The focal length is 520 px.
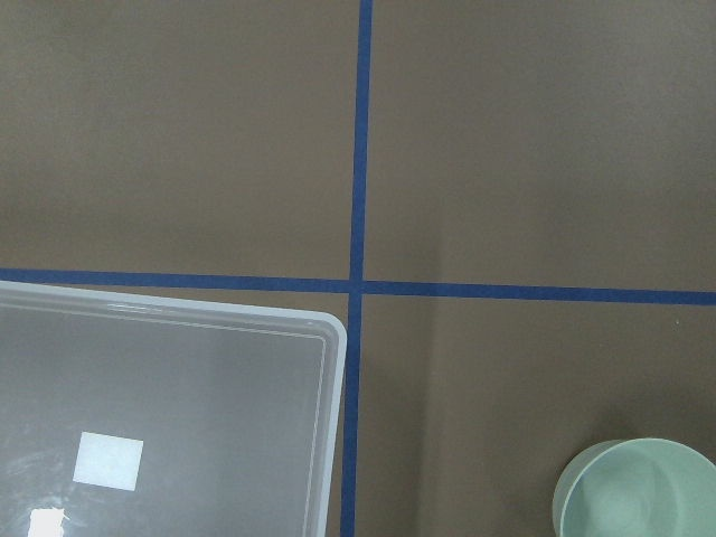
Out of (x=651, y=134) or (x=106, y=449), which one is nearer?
(x=106, y=449)

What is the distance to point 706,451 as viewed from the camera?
14.76 inches

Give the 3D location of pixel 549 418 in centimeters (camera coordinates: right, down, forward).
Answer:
(13.8, 10.6, 37.5)

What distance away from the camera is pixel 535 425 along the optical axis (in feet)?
1.229

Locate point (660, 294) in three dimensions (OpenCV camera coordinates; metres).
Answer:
(0.224, 0.017, 0.385)

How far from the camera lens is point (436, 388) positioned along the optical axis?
1.235ft

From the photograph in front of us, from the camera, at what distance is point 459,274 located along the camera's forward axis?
0.385 metres

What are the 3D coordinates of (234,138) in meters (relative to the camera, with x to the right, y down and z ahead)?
(-0.094, -0.101, 0.394)

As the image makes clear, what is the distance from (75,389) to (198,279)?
117mm

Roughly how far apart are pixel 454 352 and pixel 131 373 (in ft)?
0.768

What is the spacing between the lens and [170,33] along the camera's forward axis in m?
0.403

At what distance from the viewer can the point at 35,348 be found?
14.80 inches

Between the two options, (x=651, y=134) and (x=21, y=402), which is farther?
(x=651, y=134)

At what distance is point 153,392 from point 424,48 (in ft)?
1.076

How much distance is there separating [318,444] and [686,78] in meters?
0.396

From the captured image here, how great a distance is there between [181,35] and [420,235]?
241 mm

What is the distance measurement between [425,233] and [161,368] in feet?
0.710

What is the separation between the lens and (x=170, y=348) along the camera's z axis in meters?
0.377

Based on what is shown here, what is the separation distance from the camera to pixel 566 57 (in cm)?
40.4

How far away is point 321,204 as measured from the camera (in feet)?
1.279
